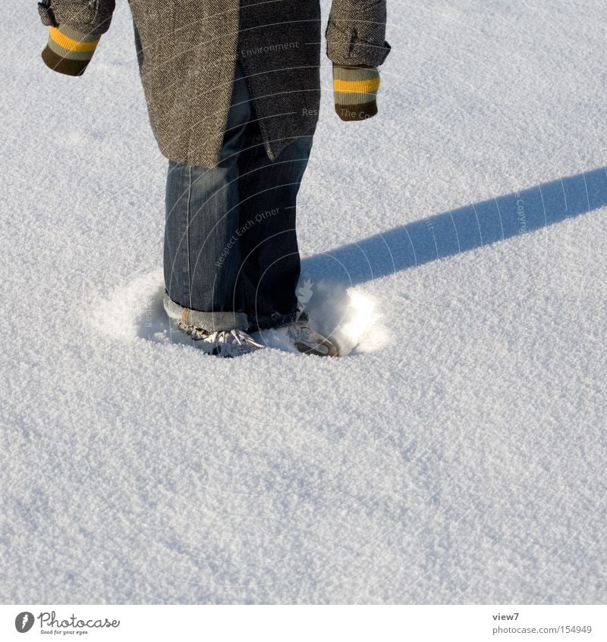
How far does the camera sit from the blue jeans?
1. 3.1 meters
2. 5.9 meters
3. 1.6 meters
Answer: 1. 3.1 meters
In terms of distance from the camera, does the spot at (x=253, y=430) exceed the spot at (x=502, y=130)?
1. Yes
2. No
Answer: 2. No
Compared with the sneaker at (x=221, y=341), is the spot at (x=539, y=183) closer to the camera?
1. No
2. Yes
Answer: 1. No
